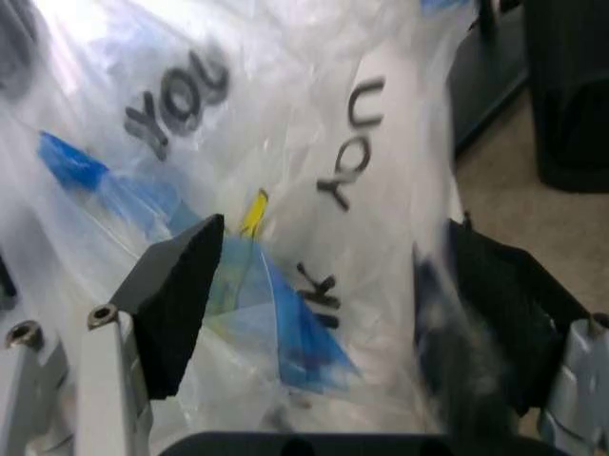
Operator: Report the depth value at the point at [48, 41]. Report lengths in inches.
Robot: It's roughly 7.4 in from the lens.
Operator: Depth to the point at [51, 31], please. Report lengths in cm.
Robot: 19.1 cm, roughly.
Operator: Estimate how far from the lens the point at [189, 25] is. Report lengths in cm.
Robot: Its depth is about 23.6 cm.
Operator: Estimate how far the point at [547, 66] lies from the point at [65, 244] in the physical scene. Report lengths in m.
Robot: About 0.714 m.
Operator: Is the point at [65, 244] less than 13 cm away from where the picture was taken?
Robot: no
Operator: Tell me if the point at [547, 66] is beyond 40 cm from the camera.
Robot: yes
